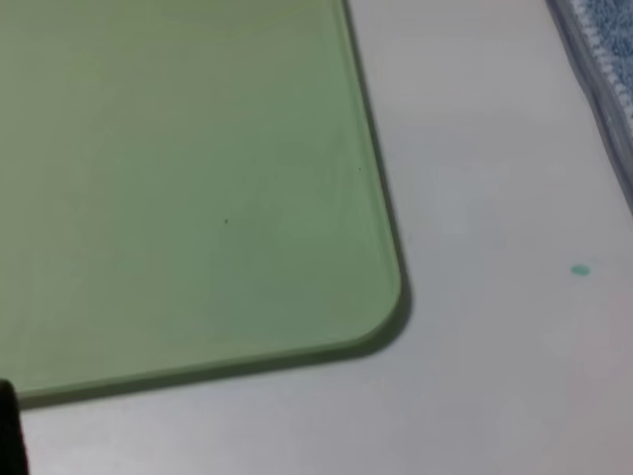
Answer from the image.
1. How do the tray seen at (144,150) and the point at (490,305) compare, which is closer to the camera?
point at (490,305)
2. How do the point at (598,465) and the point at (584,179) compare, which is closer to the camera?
point at (598,465)
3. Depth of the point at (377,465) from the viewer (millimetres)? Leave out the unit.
354
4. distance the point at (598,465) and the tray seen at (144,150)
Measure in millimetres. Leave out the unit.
284
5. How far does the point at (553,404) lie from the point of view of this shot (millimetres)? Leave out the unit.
362
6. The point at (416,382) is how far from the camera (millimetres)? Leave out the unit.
372
